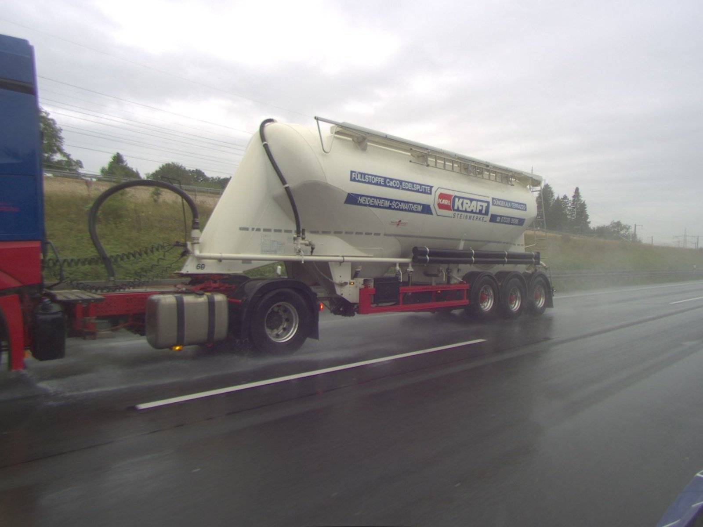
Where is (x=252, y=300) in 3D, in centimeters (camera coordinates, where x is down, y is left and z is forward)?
(52, 145, 642)

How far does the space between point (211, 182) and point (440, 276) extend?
5975 mm

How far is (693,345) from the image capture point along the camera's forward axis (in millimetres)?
7492

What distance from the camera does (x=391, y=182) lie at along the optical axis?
26.4 ft

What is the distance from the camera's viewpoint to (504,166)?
35.2 ft

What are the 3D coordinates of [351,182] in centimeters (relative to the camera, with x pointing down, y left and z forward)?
(-136, 0, 751)

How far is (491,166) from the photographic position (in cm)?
1079

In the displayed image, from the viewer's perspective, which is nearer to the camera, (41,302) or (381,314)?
(41,302)

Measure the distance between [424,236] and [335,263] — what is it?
200 cm

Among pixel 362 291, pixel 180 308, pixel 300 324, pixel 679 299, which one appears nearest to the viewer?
pixel 180 308

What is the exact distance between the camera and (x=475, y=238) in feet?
33.1

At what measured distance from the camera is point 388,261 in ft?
28.4

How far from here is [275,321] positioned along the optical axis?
22.1 ft

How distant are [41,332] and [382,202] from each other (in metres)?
5.37

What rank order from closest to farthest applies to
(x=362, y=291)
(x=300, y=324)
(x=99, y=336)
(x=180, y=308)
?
(x=99, y=336), (x=180, y=308), (x=300, y=324), (x=362, y=291)

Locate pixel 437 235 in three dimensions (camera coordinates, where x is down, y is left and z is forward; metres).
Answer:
(-0.57, -1.83, 9.19)

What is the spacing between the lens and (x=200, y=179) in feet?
23.0

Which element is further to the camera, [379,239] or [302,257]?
[379,239]

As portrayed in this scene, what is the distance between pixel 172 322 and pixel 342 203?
3.31 m

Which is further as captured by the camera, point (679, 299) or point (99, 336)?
point (679, 299)

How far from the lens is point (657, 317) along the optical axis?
1139 cm

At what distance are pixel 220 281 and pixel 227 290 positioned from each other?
55.4 inches

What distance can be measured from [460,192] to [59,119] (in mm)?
7250
